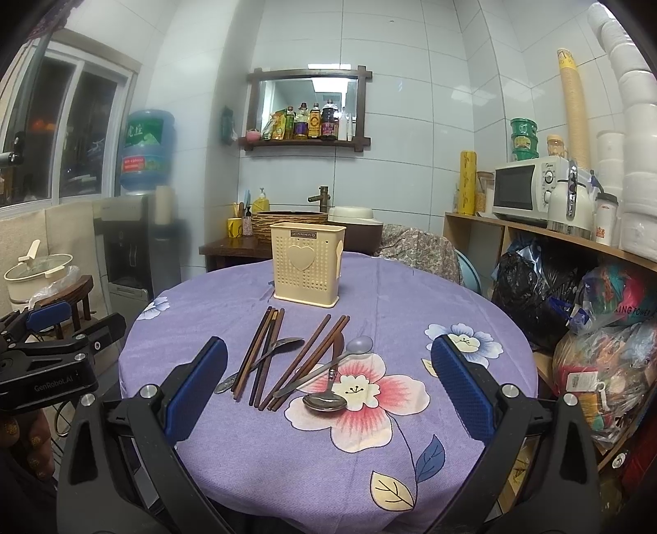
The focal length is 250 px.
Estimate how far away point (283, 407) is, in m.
0.236
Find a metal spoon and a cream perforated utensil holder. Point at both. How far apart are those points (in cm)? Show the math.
Metal spoon: at (226, 384), depth: about 25.7 cm
Cream perforated utensil holder: at (306, 253), depth: about 47.6 cm
Offset in the image plane: about 18.2 cm
Depth offset = 47.6 - 25.7 = 21.9 cm
Distance = sqrt(offset in the image plane^2 + depth offset^2) = sqrt(18.2^2 + 21.9^2) = 28.5 cm
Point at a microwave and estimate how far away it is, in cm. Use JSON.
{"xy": [523, 184], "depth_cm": 75.5}
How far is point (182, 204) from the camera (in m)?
1.069
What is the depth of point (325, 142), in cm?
126.8
